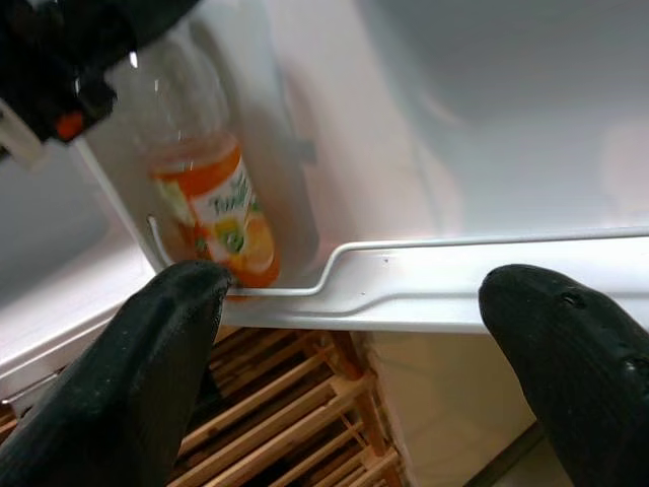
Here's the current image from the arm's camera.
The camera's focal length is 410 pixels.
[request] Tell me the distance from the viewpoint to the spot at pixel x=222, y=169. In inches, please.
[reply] Looking through the camera, the spot at pixel x=222, y=169 is about 8.9 in away.
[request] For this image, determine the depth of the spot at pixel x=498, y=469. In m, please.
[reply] The spot at pixel x=498, y=469 sits 0.808 m from the camera.
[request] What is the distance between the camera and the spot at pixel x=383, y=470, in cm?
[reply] The spot at pixel x=383, y=470 is at a depth of 60.3 cm.
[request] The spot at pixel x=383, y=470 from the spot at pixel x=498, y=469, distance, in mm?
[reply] The actual distance between the spot at pixel x=383, y=470 and the spot at pixel x=498, y=469 is close to 346 mm.
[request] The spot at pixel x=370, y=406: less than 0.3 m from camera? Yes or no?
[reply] no
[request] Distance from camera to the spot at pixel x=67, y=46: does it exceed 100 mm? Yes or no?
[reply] yes
